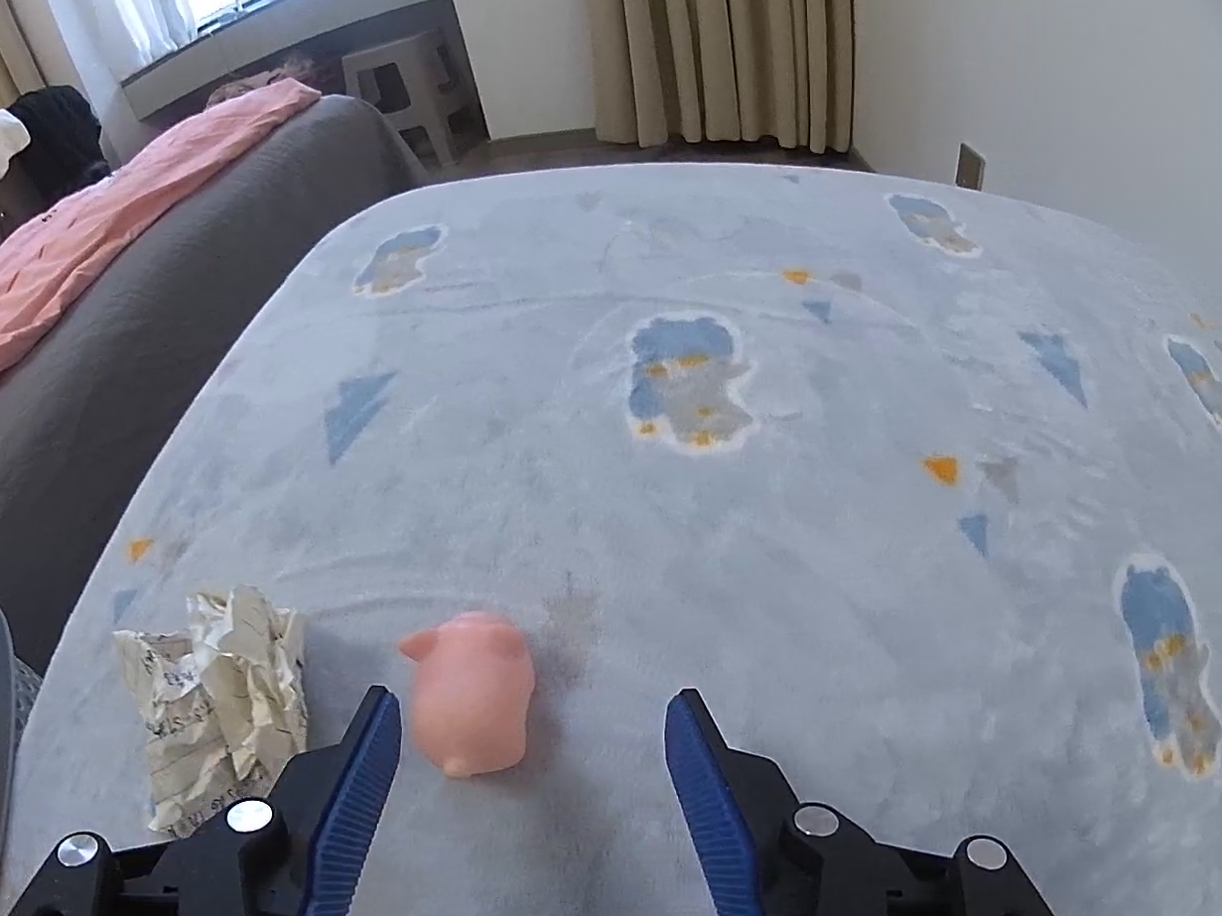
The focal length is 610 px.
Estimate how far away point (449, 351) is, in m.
0.28
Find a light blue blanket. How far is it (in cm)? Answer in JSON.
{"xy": [732, 519], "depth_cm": 19.5}
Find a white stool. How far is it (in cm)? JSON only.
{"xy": [413, 87], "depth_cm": 148.6}
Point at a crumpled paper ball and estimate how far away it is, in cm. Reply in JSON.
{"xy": [226, 678], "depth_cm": 15.3}
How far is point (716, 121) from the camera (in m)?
1.29
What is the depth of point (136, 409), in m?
0.48
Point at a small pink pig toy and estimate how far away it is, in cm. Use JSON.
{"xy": [475, 700], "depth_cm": 15.0}
